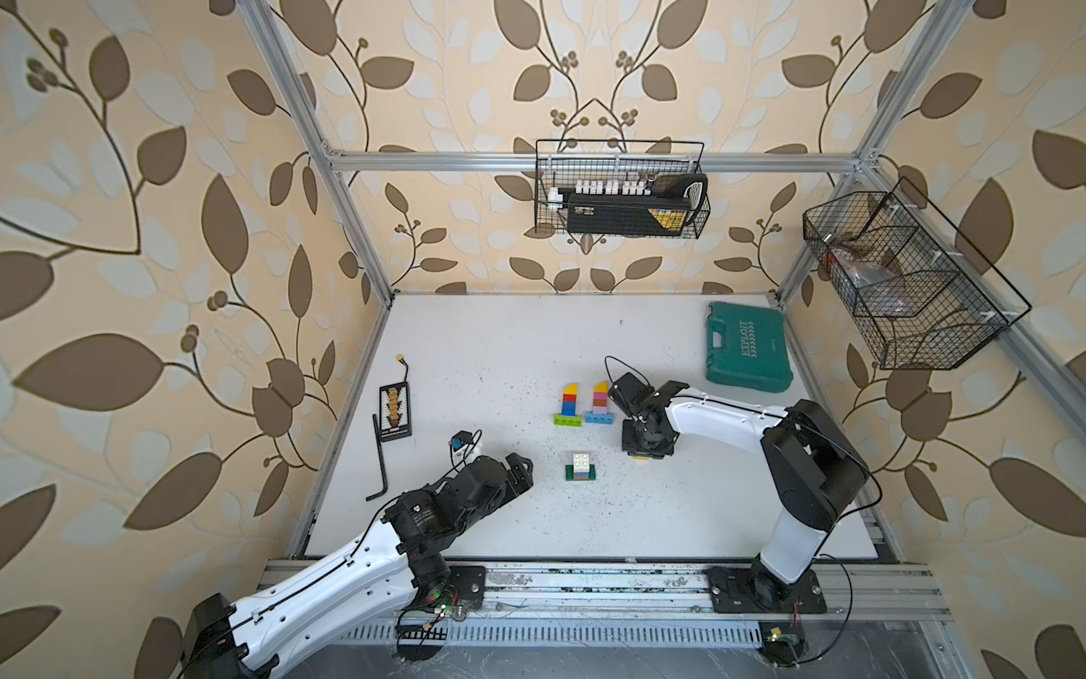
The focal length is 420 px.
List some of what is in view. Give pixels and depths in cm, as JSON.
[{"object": "lime green lego brick", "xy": [559, 420], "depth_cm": 95.9}, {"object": "dark green lego brick", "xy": [592, 475], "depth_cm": 88.3}, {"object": "plastic bag in basket", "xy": [880, 280], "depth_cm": 69.7}, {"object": "green tool case", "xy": [746, 346], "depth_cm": 104.0}, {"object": "black box in basket", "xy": [663, 210], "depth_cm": 84.4}, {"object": "black hex key", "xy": [378, 438], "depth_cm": 94.2}]
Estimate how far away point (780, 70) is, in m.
0.808
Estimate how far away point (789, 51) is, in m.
0.779
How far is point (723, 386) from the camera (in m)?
1.020
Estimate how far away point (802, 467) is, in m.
0.478
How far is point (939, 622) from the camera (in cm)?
72.6
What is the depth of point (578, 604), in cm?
74.3
